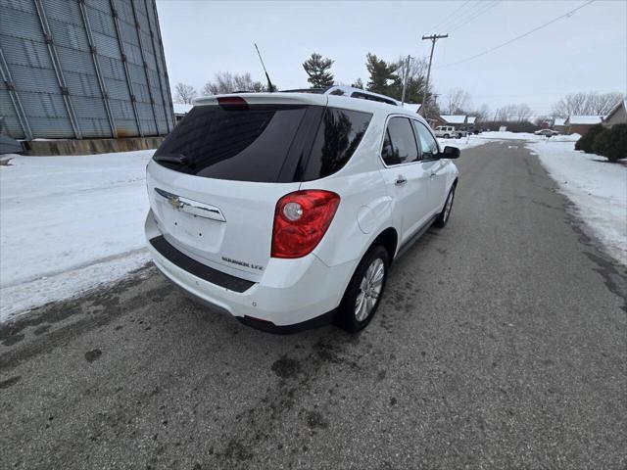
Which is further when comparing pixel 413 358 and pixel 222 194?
pixel 413 358

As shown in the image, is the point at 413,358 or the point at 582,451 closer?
the point at 582,451

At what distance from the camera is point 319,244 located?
1718mm

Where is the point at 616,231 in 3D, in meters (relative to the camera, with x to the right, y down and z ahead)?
(5.42, -0.06, 5.11)

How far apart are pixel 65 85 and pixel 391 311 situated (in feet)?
46.3

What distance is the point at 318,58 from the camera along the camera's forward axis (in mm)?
41312

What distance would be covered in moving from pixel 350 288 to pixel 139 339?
1766 millimetres

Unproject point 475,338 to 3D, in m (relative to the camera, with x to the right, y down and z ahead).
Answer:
(1.40, 0.89, 2.47)

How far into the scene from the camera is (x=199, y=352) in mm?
2211

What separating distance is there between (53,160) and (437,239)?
460 inches

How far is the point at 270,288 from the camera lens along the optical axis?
1659 mm

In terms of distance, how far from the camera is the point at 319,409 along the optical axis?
1.81 metres

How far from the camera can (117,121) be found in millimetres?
12539

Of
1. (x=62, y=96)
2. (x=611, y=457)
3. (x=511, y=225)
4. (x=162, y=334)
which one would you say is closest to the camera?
(x=611, y=457)

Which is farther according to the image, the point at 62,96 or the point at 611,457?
the point at 62,96

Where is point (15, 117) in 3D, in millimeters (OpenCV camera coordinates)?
(-9868, -3905, 9445)

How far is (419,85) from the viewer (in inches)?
1829

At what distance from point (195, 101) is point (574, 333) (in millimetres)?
3862

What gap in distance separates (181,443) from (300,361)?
88cm

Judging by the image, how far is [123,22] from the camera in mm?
12672

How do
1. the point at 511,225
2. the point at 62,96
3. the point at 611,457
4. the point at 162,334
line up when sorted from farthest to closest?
the point at 62,96 → the point at 511,225 → the point at 162,334 → the point at 611,457

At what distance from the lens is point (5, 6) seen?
895 cm

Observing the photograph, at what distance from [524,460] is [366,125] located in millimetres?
2273
